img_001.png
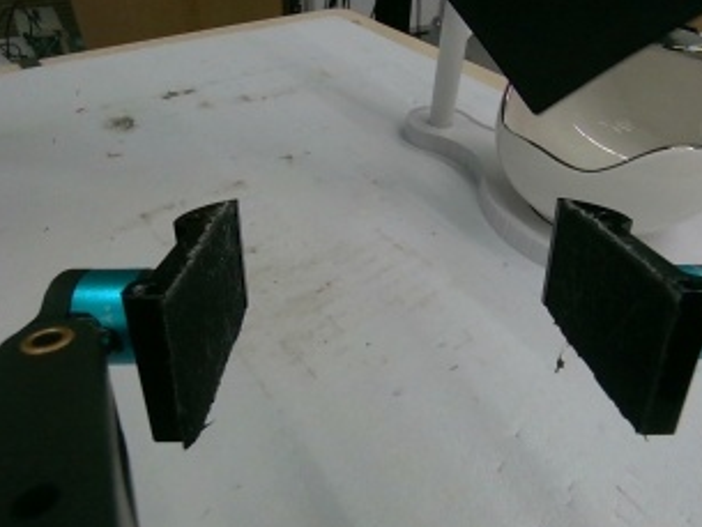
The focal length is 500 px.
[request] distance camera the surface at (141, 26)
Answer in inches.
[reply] 68.7 inches
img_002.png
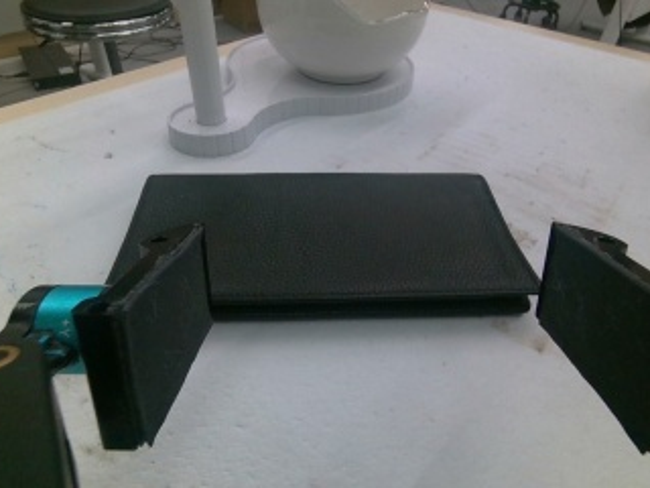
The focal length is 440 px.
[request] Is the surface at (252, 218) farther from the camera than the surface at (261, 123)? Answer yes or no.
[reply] no
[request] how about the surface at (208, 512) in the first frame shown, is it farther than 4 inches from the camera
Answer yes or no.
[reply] yes
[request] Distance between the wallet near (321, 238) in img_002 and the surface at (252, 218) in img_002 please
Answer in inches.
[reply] 1.5 inches
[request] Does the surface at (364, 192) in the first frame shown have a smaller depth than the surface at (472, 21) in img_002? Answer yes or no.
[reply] yes
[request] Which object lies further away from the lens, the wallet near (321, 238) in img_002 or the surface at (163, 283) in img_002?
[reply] the wallet near (321, 238) in img_002
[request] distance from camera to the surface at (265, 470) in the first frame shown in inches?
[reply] 8.1 inches
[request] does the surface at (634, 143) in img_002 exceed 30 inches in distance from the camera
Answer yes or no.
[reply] no
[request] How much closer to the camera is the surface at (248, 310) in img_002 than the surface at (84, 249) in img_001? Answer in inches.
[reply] 4.6 inches
